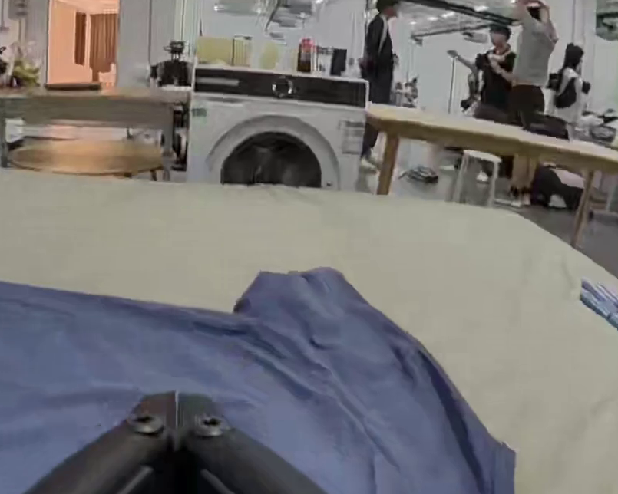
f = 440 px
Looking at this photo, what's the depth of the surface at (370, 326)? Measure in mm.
roughly 449 millimetres
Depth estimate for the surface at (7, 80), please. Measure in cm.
roughly 143.9 centimetres
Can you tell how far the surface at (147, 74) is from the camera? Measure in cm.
roughly 556.5 centimetres
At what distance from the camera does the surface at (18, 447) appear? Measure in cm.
roughly 24.1 centimetres
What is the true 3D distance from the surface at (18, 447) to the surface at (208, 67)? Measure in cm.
roughly 127.4 centimetres
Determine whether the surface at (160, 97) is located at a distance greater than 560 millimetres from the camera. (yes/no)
yes
